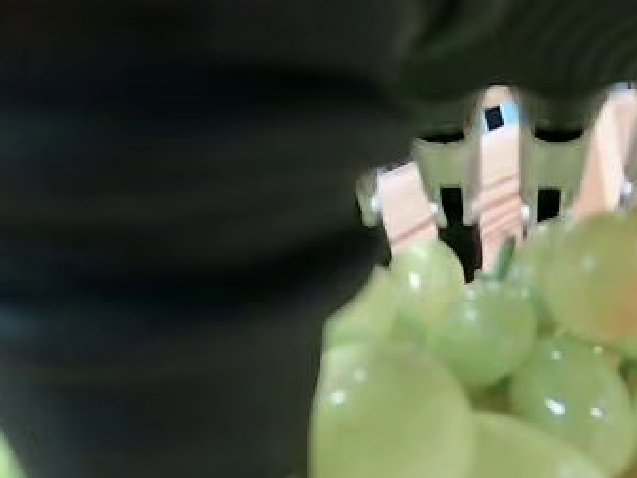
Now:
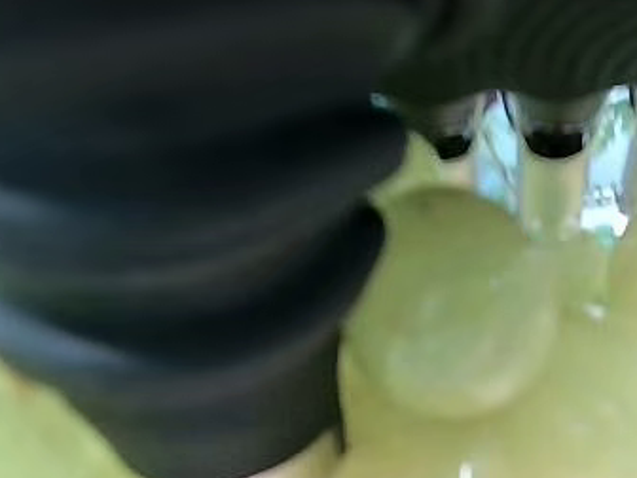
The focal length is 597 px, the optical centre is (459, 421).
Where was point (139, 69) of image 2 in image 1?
on the gripper
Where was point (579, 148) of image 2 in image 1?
on the gripper
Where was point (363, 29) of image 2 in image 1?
on the gripper
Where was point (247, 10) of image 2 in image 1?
on the gripper
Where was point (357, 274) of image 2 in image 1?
on the gripper
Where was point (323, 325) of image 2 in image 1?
on the gripper
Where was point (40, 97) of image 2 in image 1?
on the gripper
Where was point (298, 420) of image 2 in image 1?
on the gripper
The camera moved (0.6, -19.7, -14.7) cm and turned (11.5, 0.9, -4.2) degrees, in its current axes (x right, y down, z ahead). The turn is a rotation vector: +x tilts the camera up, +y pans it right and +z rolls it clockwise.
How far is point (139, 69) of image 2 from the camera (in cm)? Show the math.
Same point in image 1: it moves with the camera, so can't triangulate
Depth by eye ≈ 4.1 cm
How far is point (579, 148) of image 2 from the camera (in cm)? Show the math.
Same point in image 1: it moves with the camera, so can't triangulate
Depth by eye ≈ 12.0 cm
